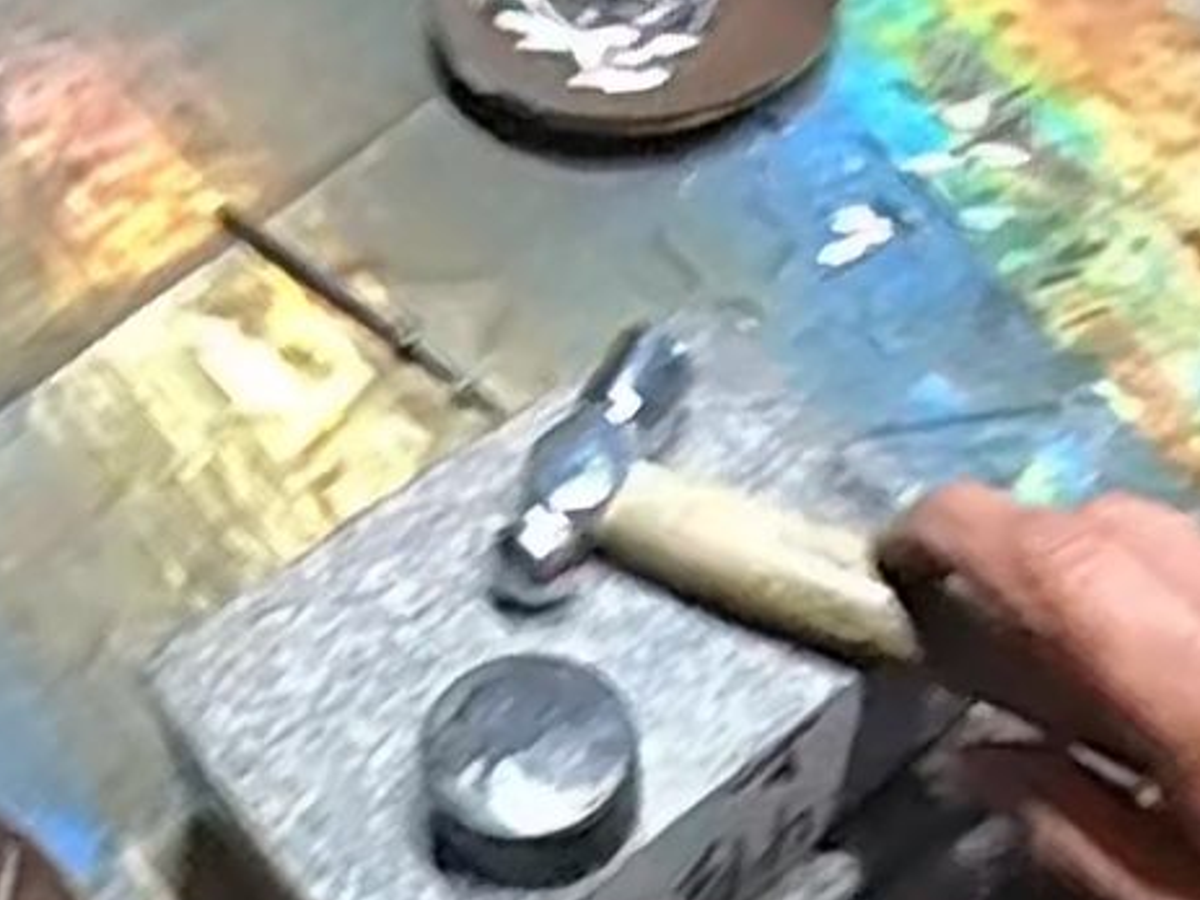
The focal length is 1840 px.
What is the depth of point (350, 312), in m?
0.479
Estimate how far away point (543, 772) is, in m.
0.319
